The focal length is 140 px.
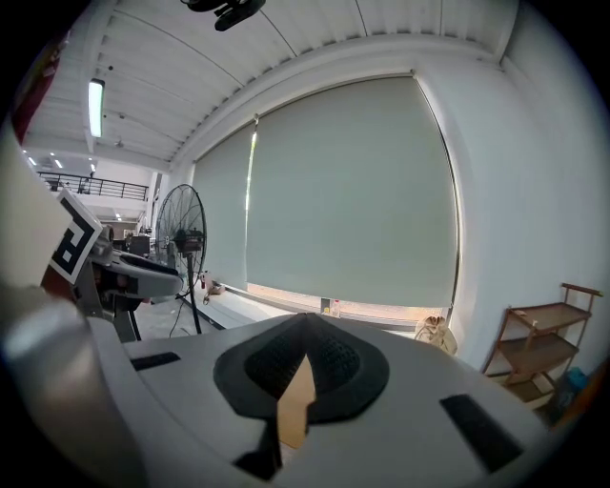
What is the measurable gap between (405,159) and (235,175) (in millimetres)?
1683

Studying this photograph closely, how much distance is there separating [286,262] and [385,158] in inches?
42.67

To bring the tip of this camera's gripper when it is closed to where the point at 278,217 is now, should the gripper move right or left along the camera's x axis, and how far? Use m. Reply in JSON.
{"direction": "left", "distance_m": 0.248}

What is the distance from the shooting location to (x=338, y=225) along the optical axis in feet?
3.240

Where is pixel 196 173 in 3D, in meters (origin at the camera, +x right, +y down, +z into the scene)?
(-2.008, -1.225, 2.055)

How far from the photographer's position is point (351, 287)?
0.947 meters

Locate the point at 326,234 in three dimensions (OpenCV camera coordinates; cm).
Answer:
(12.9, -5.1, 102.6)

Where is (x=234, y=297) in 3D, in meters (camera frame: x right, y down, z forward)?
(-0.850, 0.645, 1.492)

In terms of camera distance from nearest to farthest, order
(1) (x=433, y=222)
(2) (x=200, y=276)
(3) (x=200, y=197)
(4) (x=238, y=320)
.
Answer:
1. (1) (x=433, y=222)
2. (4) (x=238, y=320)
3. (2) (x=200, y=276)
4. (3) (x=200, y=197)

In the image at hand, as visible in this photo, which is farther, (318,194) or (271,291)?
(271,291)

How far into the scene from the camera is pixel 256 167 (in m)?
1.342

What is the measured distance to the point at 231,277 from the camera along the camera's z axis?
1.511 m

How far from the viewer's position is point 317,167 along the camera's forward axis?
3.461 ft

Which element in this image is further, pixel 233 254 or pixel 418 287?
pixel 233 254

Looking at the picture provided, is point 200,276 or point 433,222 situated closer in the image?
point 433,222

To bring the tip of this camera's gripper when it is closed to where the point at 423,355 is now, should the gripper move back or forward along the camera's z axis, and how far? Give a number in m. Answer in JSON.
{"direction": "back", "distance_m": 0.057}

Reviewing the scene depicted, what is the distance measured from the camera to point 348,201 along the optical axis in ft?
3.147

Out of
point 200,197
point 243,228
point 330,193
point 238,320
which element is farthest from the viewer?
point 200,197

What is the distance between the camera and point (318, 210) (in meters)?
1.050

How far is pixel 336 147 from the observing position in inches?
38.89

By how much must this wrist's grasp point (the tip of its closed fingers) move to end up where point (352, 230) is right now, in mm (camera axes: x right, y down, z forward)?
(302, -134, 842)

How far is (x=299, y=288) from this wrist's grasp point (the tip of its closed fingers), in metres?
1.060

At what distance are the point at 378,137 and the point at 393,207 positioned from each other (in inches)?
21.29

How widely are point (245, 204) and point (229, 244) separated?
1.642 ft

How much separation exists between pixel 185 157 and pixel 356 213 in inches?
129.58

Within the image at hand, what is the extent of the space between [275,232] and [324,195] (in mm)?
510

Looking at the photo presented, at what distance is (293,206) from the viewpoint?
1.146m
